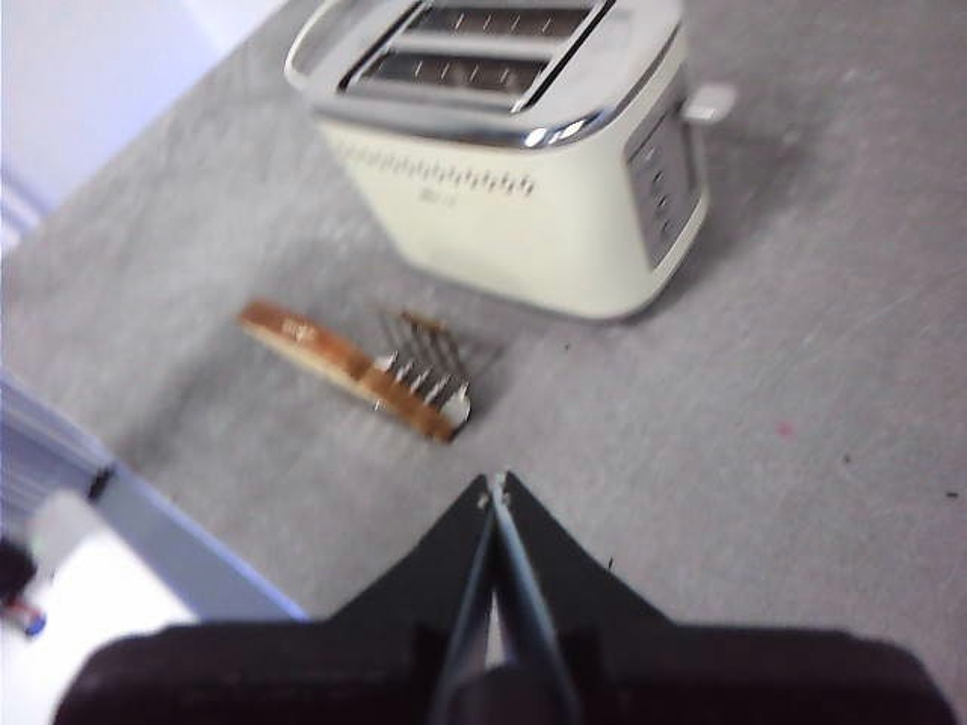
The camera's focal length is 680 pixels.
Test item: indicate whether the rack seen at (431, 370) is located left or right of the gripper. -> left
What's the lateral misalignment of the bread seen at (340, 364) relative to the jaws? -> left by 8.9 cm
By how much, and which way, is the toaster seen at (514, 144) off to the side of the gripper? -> right by 1.0 cm
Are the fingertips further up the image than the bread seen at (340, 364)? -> no
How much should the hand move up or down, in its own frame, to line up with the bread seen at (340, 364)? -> down by 7.2 cm
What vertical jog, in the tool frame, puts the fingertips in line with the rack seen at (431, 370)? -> down by 12.7 cm
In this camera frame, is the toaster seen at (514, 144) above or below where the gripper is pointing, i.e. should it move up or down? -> up
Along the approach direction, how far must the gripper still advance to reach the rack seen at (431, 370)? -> about 38.5 cm
